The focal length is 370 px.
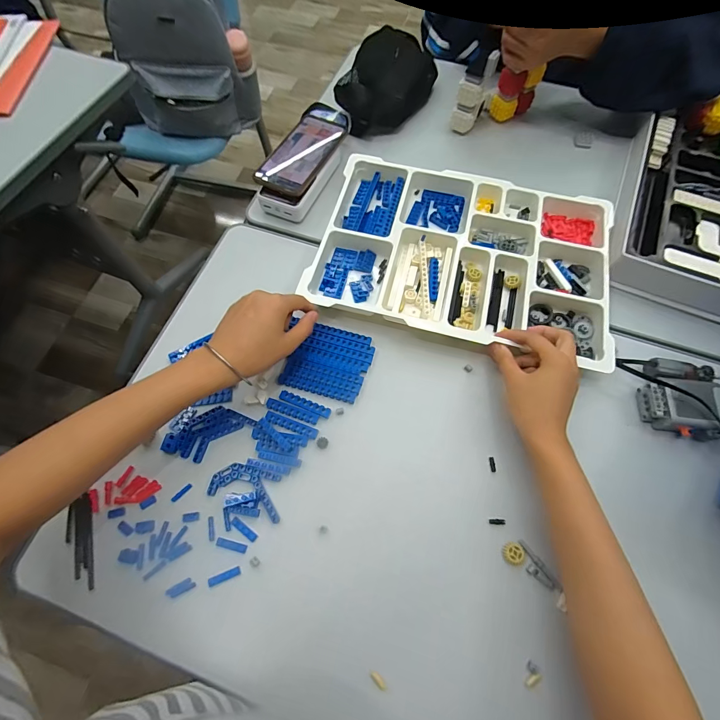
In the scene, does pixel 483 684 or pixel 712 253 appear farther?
pixel 712 253

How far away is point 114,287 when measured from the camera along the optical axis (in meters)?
1.321

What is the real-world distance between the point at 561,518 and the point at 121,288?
1520 millimetres

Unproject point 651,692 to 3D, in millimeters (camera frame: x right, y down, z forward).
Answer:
(203, 232, 256)

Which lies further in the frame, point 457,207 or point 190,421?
point 457,207

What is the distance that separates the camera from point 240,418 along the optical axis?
42.6 cm

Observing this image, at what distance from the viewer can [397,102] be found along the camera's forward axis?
59.4 cm

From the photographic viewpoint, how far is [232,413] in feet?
1.397

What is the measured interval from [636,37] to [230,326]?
2.312ft

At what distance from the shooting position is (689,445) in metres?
0.401

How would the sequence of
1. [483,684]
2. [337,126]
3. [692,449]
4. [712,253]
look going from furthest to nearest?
[337,126] → [712,253] → [692,449] → [483,684]

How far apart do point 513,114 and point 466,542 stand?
663 millimetres

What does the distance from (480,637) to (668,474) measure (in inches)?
10.58

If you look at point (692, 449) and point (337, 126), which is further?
point (337, 126)

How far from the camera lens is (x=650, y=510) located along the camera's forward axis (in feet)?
1.323

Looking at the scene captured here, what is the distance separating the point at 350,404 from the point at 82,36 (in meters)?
2.271

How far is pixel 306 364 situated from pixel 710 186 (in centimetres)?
61.0

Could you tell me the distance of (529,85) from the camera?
0.586 metres

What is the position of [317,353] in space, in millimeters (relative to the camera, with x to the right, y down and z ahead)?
(-53, -8, 452)

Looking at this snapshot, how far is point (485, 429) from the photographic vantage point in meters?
0.417

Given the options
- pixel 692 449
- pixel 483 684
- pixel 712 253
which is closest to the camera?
pixel 483 684

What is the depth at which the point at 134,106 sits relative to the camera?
3.260 ft

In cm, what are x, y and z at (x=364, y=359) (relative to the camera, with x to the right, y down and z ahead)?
(0.6, 0.0, 45.1)
